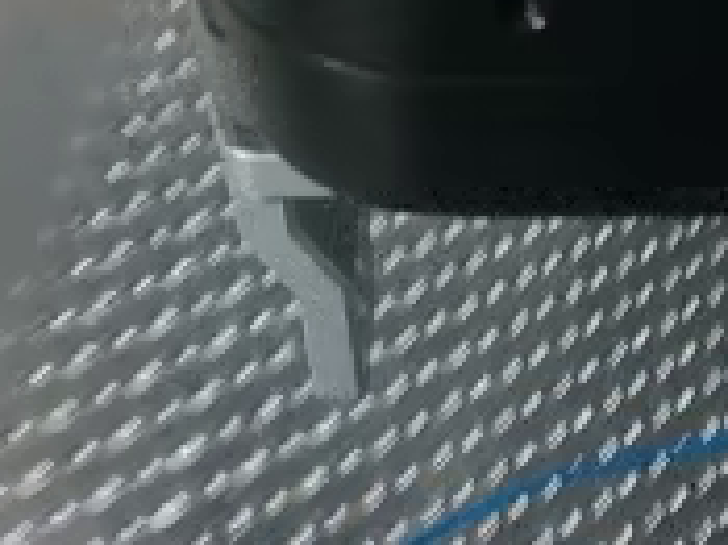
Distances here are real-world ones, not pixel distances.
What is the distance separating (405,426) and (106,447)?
0.10m

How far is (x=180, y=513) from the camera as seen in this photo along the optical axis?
0.39m

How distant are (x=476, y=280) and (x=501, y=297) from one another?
0.01 metres

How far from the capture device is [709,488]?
0.45 m

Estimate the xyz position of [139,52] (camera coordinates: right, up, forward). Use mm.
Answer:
(-81, 80, 476)

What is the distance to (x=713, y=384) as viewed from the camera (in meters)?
0.47

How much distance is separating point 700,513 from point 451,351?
0.11 meters

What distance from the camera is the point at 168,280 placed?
0.43 metres

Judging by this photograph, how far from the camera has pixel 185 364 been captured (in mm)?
419

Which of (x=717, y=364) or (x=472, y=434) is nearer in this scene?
(x=472, y=434)

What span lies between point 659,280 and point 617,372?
0.159 ft

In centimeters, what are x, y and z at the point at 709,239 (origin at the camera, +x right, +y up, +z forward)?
(14.1, 1.4, 50.7)

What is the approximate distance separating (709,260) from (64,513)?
26.7 cm

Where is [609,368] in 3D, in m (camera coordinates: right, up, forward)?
(0.091, -0.035, 0.462)

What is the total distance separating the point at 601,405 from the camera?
45.4 cm

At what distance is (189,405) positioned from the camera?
413 millimetres

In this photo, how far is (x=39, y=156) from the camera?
0.44 metres

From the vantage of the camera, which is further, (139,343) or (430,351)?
(430,351)

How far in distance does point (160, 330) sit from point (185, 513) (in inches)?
2.49

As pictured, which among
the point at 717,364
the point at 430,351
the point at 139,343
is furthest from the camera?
the point at 717,364

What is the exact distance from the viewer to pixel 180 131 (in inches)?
18.28

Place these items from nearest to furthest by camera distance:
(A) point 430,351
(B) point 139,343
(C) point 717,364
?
(B) point 139,343
(A) point 430,351
(C) point 717,364

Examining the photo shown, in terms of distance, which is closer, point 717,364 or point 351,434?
point 351,434
